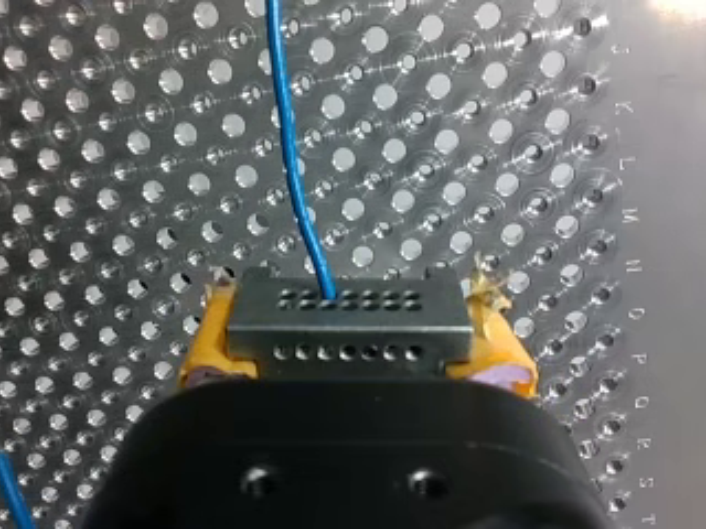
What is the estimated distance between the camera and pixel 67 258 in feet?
0.937

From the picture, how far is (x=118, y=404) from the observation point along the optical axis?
0.307 metres

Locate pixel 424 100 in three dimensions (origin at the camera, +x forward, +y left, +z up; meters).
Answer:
(0.246, -0.027, 0.061)

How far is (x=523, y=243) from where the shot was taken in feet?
0.851

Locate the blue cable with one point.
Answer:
(294, 166)

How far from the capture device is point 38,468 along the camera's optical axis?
0.325 m

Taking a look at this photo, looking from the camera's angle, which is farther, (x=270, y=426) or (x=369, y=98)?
(x=369, y=98)

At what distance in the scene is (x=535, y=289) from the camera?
265 mm

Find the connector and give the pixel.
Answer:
[351, 316]

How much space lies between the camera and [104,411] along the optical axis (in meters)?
0.309

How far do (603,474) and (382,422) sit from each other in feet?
0.791

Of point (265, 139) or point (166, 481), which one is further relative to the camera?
point (265, 139)

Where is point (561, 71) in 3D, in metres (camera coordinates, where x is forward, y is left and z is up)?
(0.238, -0.074, 0.069)

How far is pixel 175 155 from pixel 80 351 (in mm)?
105

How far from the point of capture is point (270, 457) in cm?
7.9

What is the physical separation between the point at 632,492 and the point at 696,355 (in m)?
0.069

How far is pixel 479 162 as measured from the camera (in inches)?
9.99

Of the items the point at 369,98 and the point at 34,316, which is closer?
the point at 369,98

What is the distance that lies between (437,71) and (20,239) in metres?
0.190
